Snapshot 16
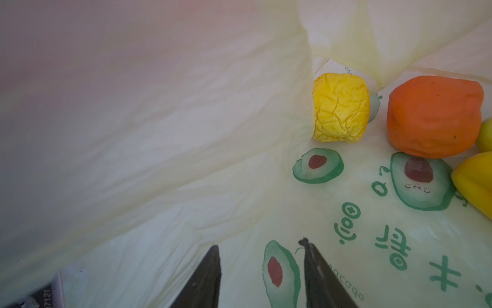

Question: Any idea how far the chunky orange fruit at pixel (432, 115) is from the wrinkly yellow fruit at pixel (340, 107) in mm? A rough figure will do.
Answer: roughly 83 millimetres

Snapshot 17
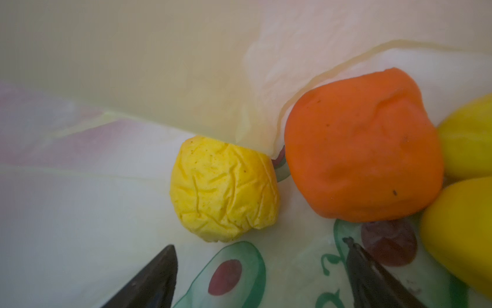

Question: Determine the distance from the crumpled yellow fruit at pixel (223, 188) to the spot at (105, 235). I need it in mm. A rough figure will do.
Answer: roughly 188 millimetres

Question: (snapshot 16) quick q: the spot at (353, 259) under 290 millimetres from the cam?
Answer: yes

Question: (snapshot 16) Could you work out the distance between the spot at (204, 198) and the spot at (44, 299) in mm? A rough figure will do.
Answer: roughly 159 millimetres

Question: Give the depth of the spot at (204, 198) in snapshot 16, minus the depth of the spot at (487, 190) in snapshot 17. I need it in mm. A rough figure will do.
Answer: 156 millimetres

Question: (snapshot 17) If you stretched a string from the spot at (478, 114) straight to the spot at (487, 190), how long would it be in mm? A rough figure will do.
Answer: roughly 36 millimetres

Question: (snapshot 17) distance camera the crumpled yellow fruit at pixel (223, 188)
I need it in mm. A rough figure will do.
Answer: roughly 110 millimetres

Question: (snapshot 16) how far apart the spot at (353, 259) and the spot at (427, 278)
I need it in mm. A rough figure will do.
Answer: roughly 55 millimetres

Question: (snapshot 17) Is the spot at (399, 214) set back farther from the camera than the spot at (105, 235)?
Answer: no

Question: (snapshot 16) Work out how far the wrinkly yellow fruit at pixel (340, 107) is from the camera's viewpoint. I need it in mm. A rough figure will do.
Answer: roughly 176 millimetres

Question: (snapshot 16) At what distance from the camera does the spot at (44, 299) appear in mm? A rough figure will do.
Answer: roughly 202 millimetres

